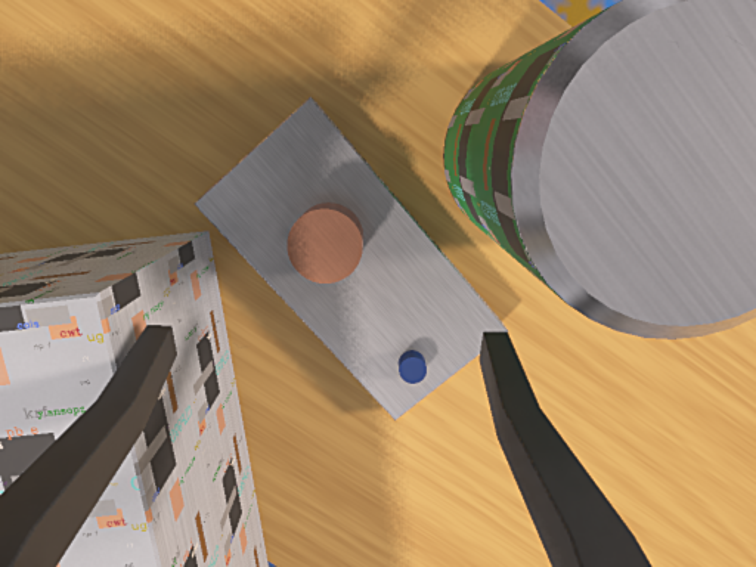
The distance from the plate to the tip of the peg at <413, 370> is 8 mm.
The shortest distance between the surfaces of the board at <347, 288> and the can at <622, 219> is 15 mm.
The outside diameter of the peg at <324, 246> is 25 mm.
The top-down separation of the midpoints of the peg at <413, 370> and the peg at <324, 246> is 58 mm.
